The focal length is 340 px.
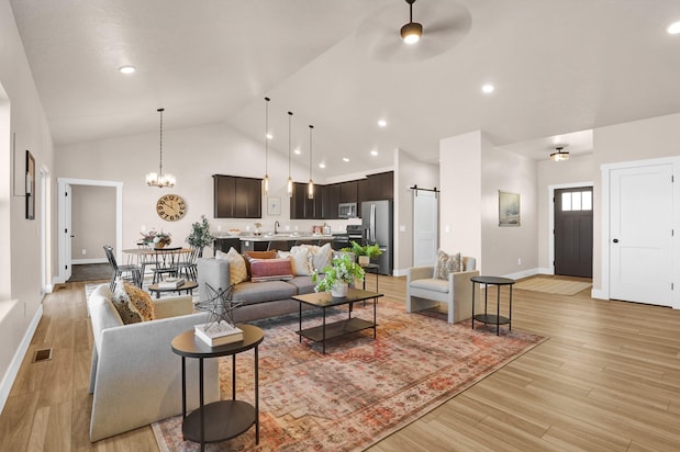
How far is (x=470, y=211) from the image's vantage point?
6.26 meters

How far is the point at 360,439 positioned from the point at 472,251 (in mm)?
4964

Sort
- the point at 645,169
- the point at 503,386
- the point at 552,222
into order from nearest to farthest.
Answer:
the point at 503,386 < the point at 645,169 < the point at 552,222

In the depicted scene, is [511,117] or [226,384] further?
[511,117]

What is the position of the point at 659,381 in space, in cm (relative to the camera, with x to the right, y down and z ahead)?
(250, 122, 266)

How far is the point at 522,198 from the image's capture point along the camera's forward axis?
757 cm

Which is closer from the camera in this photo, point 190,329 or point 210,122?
point 190,329

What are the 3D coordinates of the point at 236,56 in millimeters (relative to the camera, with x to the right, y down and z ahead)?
(-1242, -2043, 4138)

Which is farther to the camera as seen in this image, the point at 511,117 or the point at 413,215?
the point at 413,215

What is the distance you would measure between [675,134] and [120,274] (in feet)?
28.2

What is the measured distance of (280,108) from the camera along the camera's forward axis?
7214 mm

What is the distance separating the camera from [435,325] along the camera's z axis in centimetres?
409

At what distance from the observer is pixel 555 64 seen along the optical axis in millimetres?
4200

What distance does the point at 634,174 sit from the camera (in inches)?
209

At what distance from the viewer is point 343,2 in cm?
336

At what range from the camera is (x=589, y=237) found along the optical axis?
7.65 meters

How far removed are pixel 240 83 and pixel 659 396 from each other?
590 cm

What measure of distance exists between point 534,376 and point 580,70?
3763 mm

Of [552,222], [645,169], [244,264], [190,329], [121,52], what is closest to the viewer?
[190,329]

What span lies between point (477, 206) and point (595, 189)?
189cm

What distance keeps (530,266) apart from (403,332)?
18.1 ft

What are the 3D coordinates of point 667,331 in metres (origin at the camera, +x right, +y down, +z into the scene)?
(3.74, 1.21, 3.89)

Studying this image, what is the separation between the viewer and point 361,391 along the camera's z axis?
250cm
